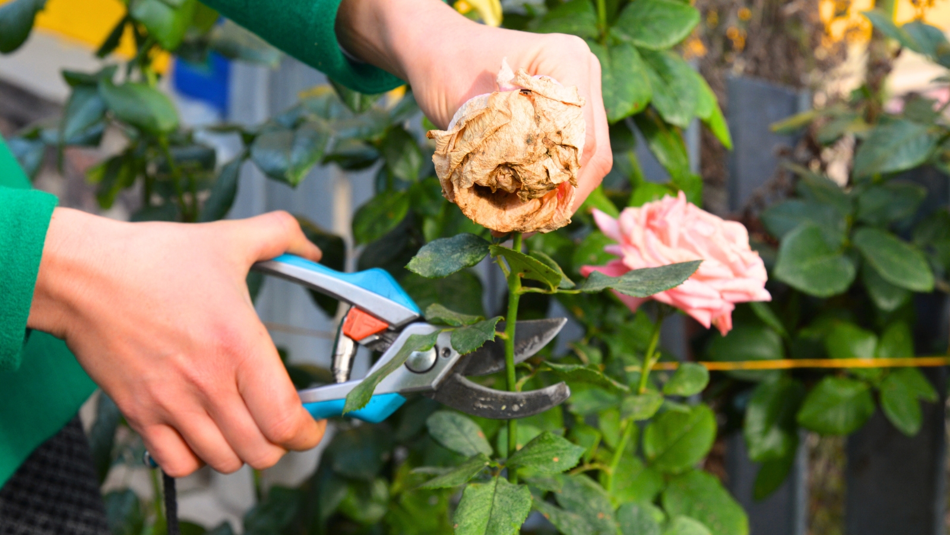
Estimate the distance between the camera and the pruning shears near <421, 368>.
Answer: around 37 cm
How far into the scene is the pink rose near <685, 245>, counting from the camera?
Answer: around 37 cm
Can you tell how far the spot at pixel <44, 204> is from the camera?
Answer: around 33 cm
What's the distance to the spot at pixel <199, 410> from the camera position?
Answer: around 36 cm
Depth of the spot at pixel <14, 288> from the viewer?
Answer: around 32 cm
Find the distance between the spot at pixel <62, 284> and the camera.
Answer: around 33 cm
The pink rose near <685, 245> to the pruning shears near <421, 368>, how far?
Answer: around 14 cm
